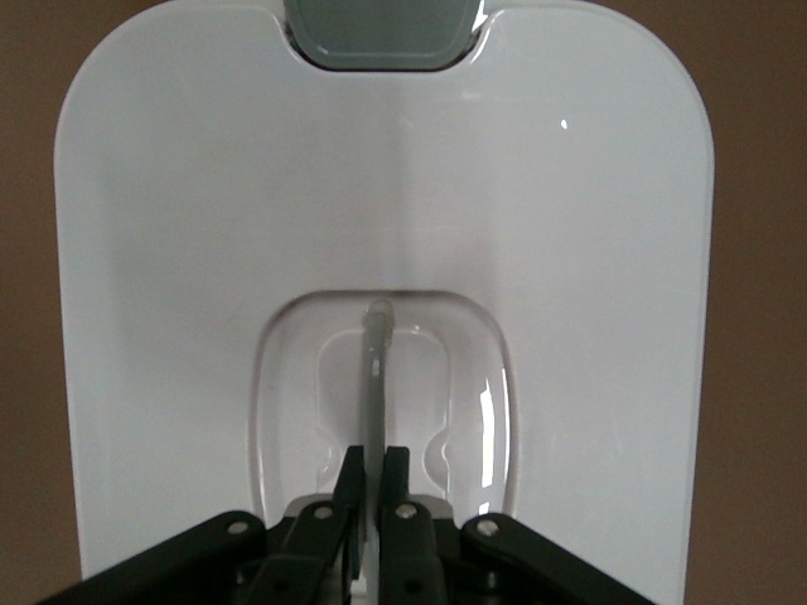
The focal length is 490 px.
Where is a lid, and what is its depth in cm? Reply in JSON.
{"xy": [163, 252], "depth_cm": 17.6}
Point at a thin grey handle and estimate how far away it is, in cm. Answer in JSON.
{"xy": [376, 352], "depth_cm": 17.5}
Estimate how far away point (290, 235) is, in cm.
17.5
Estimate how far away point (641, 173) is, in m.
0.171
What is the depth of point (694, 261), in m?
0.177
